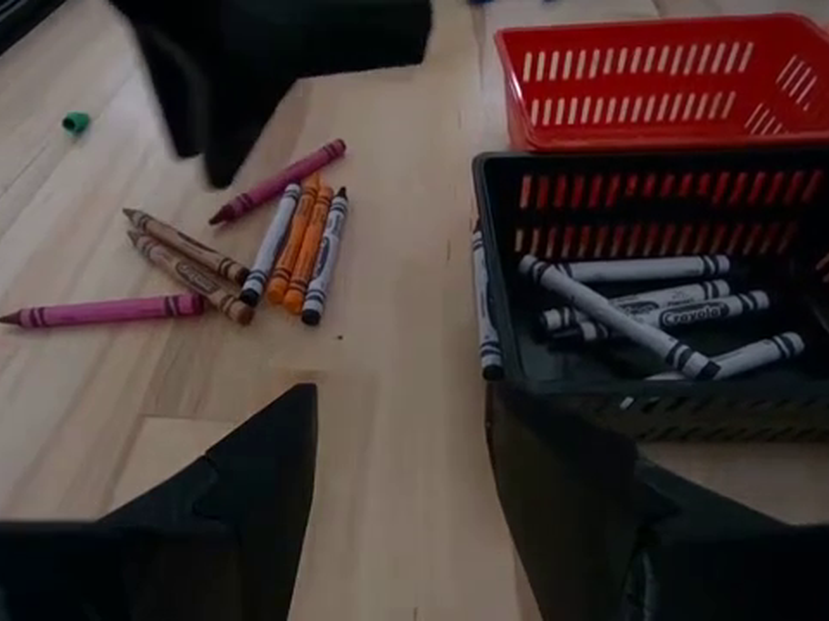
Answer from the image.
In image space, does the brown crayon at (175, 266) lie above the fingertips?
Yes.

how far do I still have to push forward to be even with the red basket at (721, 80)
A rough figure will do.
0.22 m from the fingertips.

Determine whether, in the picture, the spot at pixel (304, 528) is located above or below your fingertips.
The spot at pixel (304, 528) appears below the fingertips in the picture.

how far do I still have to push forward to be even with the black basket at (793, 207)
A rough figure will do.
0.13 m from the fingertips.

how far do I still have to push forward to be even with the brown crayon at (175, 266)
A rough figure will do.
0.16 m from the fingertips.

